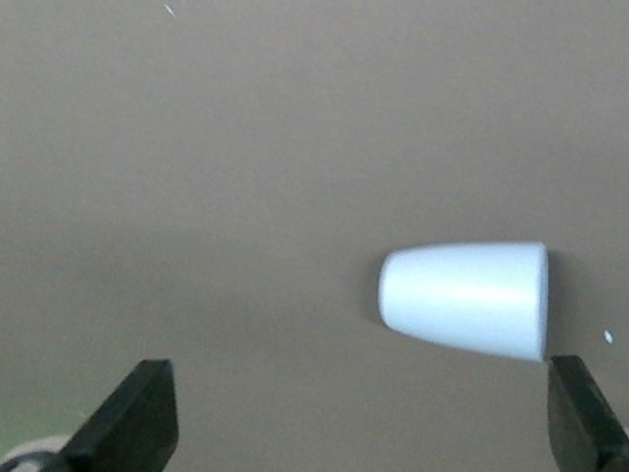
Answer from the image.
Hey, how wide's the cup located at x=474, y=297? 0.068 m.
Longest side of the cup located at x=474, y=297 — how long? 0.111 m.
